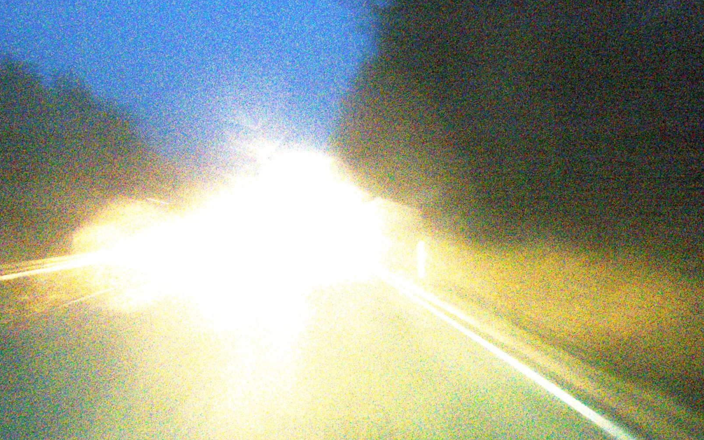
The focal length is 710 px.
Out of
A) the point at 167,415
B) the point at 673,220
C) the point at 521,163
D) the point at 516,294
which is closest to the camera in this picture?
the point at 167,415

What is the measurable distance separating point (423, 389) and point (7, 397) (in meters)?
3.80

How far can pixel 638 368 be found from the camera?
7456 mm

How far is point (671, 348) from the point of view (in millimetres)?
8423

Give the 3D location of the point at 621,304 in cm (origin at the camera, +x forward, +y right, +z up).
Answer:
(1062, 405, -121)

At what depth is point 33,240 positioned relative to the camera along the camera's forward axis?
52.7 metres

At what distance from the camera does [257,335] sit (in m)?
9.90

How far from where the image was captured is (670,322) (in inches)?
358

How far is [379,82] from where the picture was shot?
137 feet

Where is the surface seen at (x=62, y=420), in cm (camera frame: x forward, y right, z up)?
(551, -227, -151)

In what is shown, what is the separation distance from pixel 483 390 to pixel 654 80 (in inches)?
352

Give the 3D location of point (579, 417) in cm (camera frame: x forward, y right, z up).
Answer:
(588, 189, -156)

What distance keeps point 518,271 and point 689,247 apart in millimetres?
5149

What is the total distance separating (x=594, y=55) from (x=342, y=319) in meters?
10.1

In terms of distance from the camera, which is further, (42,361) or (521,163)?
(521,163)

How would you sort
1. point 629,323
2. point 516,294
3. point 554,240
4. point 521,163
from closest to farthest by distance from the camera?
point 629,323 → point 516,294 → point 554,240 → point 521,163

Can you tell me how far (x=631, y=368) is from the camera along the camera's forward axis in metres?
7.49

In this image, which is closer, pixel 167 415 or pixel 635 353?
pixel 167 415

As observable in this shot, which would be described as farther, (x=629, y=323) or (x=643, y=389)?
(x=629, y=323)

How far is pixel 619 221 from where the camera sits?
49.5 ft

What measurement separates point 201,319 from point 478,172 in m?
22.3

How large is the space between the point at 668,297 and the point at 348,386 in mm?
5314

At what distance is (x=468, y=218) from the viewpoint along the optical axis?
27278 millimetres
